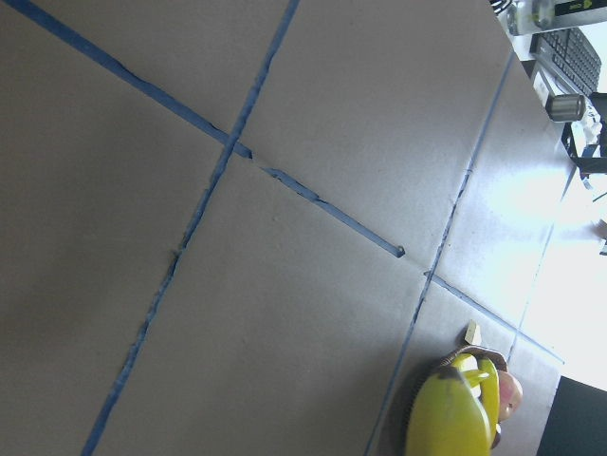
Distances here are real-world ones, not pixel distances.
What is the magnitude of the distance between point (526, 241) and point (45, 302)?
2.783 feet

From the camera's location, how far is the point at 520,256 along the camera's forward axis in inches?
34.26

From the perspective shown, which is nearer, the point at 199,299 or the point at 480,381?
the point at 199,299

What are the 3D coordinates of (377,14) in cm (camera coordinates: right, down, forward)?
(8.2, -24.3, 49.7)

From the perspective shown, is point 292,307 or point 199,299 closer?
point 199,299

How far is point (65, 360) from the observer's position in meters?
0.329

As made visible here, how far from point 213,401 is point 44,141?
27.4 centimetres

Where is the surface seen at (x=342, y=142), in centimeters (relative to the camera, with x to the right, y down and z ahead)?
(4.3, -9.8, 49.0)

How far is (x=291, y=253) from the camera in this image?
18.28 inches

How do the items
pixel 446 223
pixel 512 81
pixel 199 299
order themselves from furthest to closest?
pixel 512 81
pixel 446 223
pixel 199 299

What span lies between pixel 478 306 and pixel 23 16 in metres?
0.750

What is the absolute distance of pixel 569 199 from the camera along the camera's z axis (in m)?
1.014

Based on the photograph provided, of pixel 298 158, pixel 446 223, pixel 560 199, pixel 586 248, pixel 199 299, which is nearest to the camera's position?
pixel 199 299

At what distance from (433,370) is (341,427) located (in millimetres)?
171

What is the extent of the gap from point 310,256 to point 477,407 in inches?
13.08

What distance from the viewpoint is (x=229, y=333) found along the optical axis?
42.6 centimetres

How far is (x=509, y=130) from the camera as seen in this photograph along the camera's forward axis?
2.490ft

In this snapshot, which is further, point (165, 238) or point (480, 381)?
point (480, 381)

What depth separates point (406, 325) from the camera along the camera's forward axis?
0.634m

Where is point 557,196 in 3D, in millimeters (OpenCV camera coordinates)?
(552, -75, 960)

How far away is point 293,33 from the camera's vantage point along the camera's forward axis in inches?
16.69

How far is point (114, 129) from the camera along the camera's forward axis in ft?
1.076

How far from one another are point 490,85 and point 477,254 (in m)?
0.272
